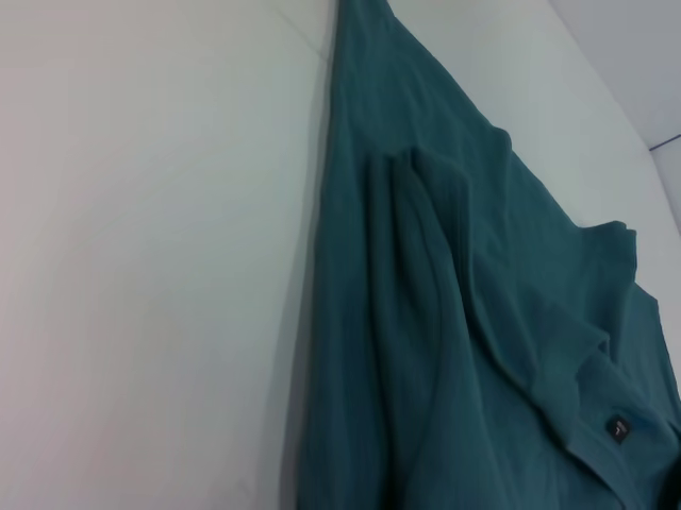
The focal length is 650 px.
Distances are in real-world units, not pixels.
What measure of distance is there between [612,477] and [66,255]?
306mm

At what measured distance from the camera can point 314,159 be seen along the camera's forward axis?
0.938ft

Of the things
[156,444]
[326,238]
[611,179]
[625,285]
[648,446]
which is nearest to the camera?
[156,444]

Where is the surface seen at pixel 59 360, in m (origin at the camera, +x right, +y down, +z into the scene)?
(-0.066, 0.024, 0.158)

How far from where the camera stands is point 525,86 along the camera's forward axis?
2.076 ft

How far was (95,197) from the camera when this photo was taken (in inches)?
7.34

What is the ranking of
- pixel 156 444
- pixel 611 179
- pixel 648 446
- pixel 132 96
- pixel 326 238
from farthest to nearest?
pixel 611 179 → pixel 648 446 → pixel 326 238 → pixel 132 96 → pixel 156 444

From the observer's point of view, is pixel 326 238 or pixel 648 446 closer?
pixel 326 238

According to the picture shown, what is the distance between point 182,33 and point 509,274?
216 mm

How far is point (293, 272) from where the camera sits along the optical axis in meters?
0.242

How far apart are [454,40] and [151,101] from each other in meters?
0.355

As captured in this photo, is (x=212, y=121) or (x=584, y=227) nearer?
(x=212, y=121)

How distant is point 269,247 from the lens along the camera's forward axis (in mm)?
238

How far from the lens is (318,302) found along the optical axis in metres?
0.246

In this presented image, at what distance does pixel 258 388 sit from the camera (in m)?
0.205

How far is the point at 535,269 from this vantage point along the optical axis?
0.436m

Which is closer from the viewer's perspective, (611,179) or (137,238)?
(137,238)

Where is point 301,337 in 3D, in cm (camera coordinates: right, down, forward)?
(-1.1, 2.8, 23.1)

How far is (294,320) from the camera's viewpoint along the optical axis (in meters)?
0.231

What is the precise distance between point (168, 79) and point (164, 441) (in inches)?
5.04

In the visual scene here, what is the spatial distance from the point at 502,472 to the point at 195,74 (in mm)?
207

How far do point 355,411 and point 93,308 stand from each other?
0.098 m

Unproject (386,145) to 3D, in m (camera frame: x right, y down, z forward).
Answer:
(0.028, -0.060, 0.336)
